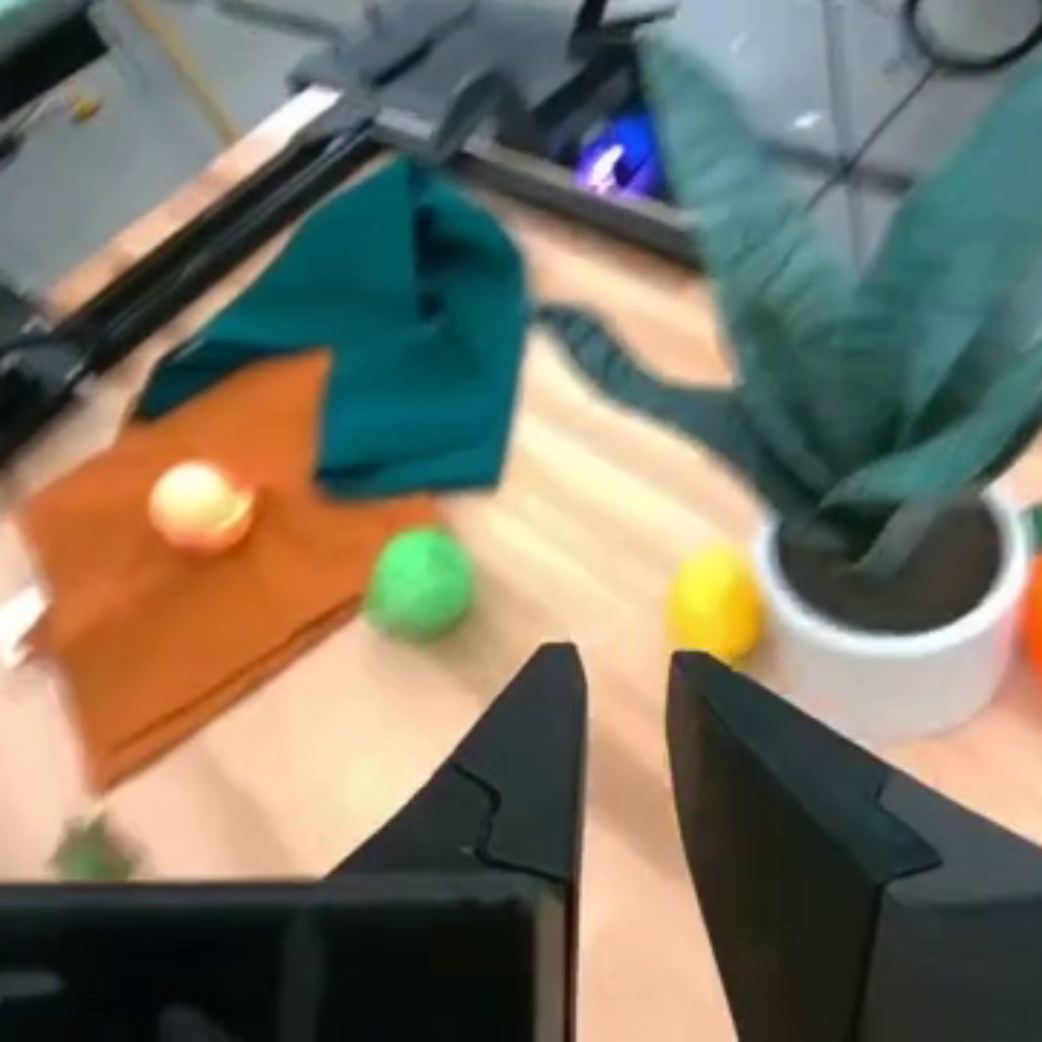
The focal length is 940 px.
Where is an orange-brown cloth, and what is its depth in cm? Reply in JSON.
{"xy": [172, 626], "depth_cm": 53.7}
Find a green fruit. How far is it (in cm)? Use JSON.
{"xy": [418, 603], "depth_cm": 45.4}
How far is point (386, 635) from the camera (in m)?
0.492
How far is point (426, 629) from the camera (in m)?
0.465
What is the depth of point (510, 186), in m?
0.689
